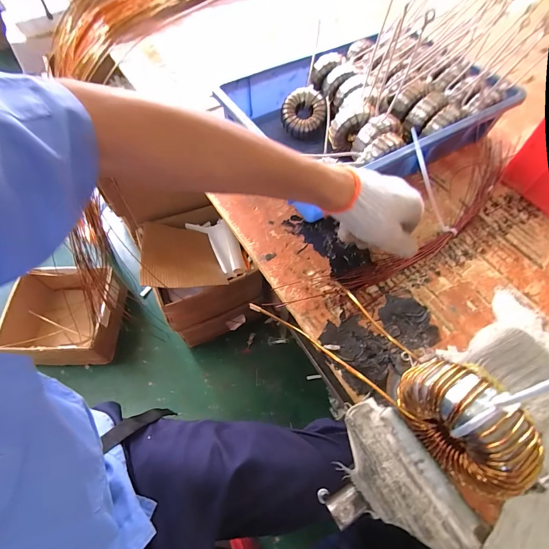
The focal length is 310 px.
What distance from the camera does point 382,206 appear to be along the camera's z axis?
12.97 inches

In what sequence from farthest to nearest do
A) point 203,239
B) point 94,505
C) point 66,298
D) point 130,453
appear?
point 66,298
point 203,239
point 130,453
point 94,505

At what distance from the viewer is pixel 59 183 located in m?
0.218

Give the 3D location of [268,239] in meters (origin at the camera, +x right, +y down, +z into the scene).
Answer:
(-0.010, -0.051, 0.467)

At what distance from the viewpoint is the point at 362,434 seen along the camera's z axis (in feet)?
0.750

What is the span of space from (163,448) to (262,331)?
2.471 feet

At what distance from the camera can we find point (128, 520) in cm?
34.3

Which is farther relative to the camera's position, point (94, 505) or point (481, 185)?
point (481, 185)

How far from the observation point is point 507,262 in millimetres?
453

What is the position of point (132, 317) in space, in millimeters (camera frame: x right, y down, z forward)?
(-452, 139, 978)

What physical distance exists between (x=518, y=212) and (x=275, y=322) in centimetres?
84.8

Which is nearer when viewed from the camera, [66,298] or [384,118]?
[384,118]

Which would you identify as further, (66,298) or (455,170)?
(66,298)

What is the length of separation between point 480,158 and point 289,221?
14.22 inches

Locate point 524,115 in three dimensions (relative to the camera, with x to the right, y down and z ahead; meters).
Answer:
(0.474, -0.300, 0.622)

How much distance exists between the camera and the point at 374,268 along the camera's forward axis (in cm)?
43.8

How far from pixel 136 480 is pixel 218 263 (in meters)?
0.677

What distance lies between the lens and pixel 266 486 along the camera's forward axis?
0.397 metres

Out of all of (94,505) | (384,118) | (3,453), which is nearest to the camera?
(3,453)

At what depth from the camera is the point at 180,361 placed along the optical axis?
3.649 feet

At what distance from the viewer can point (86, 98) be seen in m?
0.234

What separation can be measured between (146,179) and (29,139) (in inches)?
3.60

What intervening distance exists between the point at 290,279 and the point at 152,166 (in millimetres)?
227
